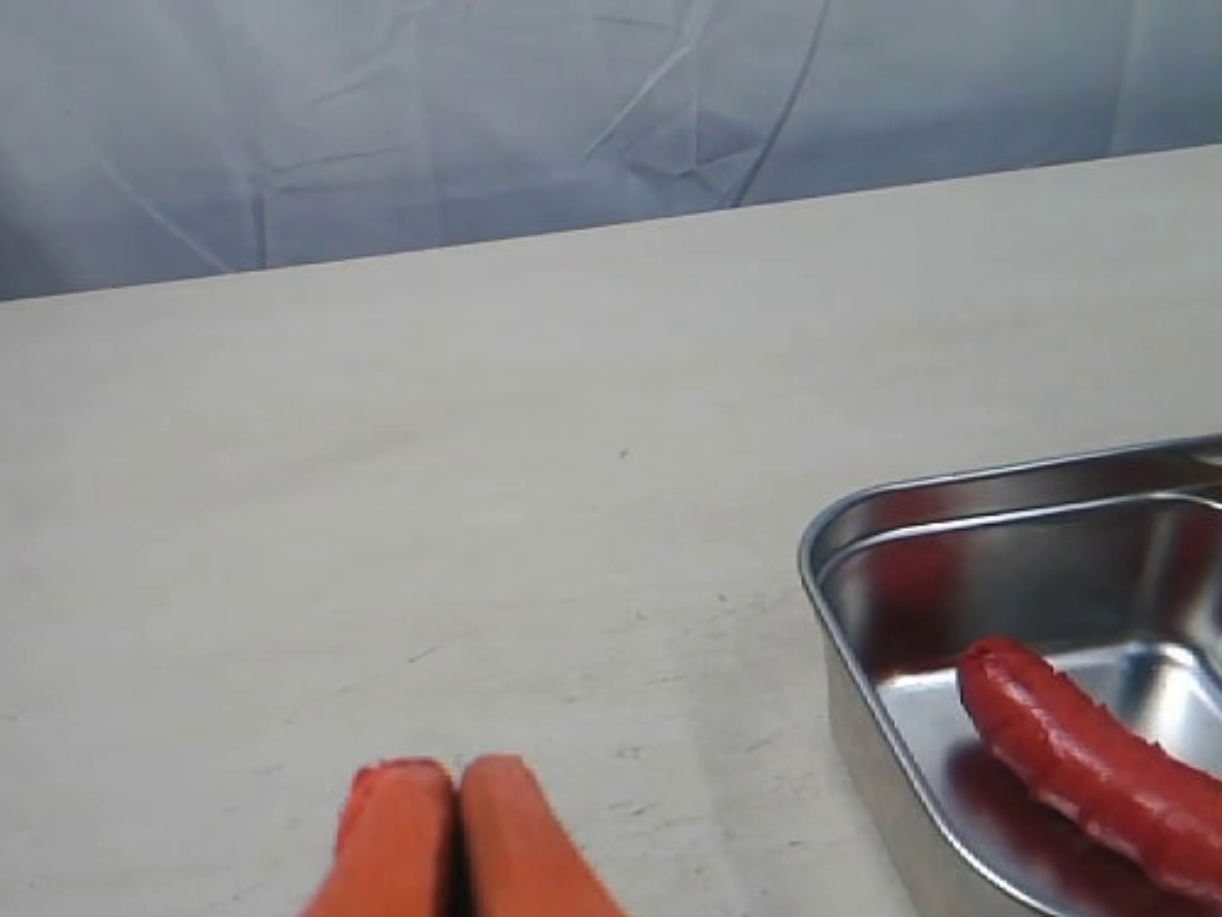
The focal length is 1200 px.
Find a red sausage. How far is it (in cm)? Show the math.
Location: (1110, 781)
Endpoints: (1069, 817), (1129, 731)
Size in the image = √((1129 − 1069)² + (817 − 731)²) = 105 px
True size ≈ 2.5 cm
Distance from the camera = focal length × true size / size in the image = 1200 × 2.5 / 105 = 28.6 cm
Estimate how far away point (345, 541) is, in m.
0.452
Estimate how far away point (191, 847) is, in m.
0.340
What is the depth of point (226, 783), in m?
0.359
